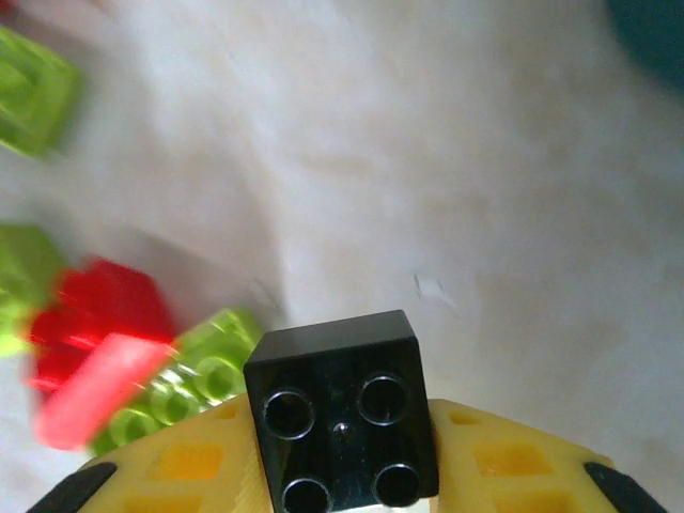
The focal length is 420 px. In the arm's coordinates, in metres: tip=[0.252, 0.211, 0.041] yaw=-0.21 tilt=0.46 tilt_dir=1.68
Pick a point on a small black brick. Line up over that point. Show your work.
Small black brick: pixel (337, 369)
Spot straight below the gripper: (345, 419)
Gap right in the image: about 0.001 m
Gap up in the image: about 0.016 m
Image right, in the arm's axes = (cos(yaw), sin(yaw)) = (cos(-0.21), sin(-0.21)) = (0.978, -0.208)
Image up, in the arm's axes = (-sin(yaw), cos(yaw)) = (0.208, 0.978)
Move = gap right * image right + gap up * image up = 0.001 * (0.978, -0.208) + 0.016 * (0.208, 0.978) = (0.004, 0.015) m
New position = tip + move = (0.252, 0.211) + (0.004, 0.015) = (0.256, 0.226) m
Length of the move = sqrt(0.004^2 + 0.015^2) = 0.016 m
Lined up before the move (within 0.02 m)? 0.016 < 0.02, so yes
